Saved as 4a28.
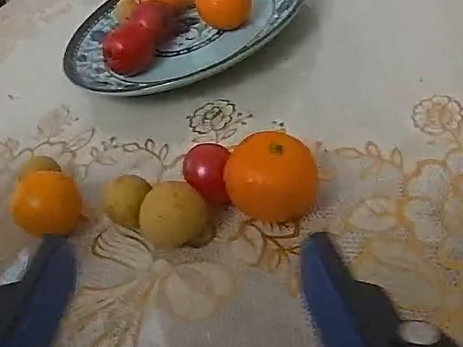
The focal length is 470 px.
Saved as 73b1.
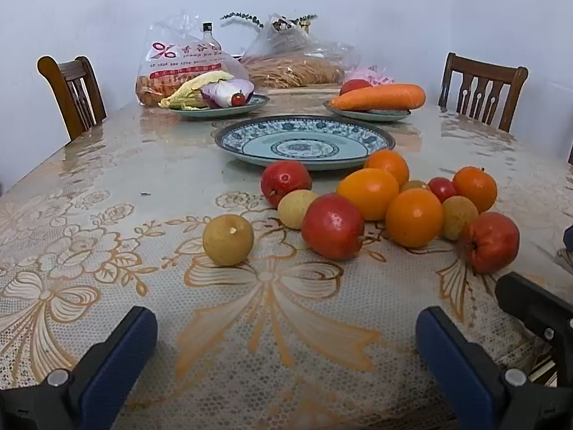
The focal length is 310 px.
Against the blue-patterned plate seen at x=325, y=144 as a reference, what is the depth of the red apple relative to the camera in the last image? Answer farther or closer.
Closer

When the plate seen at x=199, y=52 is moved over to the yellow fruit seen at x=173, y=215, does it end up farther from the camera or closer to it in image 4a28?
Closer

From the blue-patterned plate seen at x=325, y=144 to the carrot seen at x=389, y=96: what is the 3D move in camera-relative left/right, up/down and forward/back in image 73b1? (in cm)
Right 12.2 cm, up 11.6 cm, forward 12.4 cm

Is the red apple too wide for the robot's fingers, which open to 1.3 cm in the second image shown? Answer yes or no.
Yes

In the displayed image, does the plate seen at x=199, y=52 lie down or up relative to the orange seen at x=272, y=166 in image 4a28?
Up

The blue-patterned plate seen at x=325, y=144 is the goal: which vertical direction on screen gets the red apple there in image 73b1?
Up

